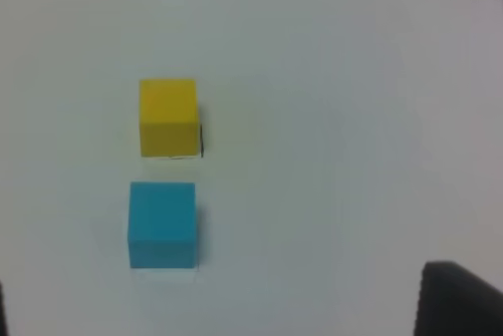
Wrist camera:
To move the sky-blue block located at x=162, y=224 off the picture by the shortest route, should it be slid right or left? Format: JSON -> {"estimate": "left"}
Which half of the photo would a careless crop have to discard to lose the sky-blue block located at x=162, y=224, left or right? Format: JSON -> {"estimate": "left"}
